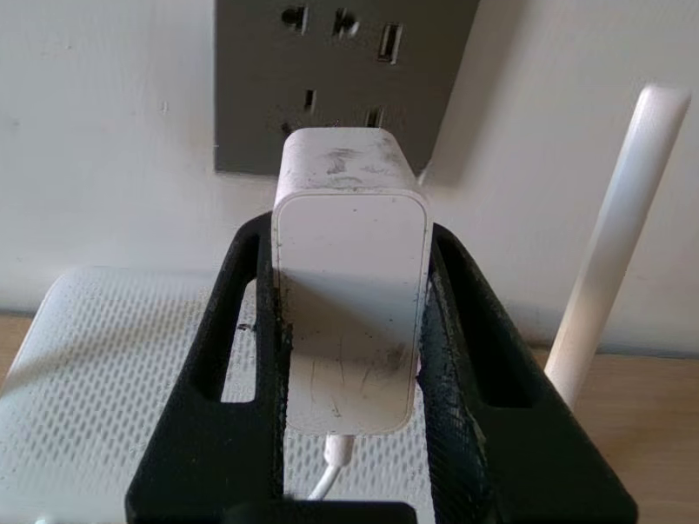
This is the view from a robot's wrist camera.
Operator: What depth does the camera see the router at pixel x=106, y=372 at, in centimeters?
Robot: 24 cm.
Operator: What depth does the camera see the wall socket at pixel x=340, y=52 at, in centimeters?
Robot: 21 cm.
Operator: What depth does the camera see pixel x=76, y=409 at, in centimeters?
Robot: 22 cm.
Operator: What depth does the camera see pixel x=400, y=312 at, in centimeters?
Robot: 12 cm.
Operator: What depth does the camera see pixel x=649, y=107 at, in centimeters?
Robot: 19 cm.
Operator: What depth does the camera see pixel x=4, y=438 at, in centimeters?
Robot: 21 cm.
